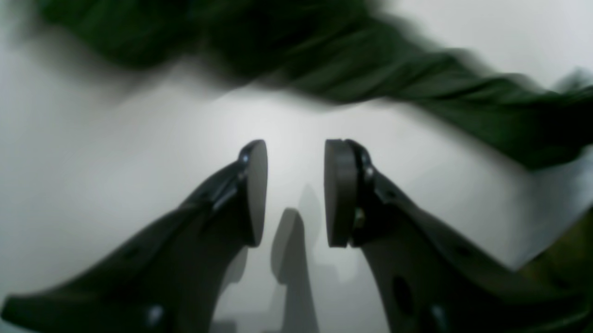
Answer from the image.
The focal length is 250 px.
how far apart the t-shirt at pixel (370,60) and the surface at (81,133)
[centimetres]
20.9cm
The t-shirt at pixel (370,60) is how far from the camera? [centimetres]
20.1cm
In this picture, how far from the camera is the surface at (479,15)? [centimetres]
23.2cm
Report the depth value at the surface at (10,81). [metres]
0.156m
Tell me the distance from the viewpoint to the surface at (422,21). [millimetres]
220mm
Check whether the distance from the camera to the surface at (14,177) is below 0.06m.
No
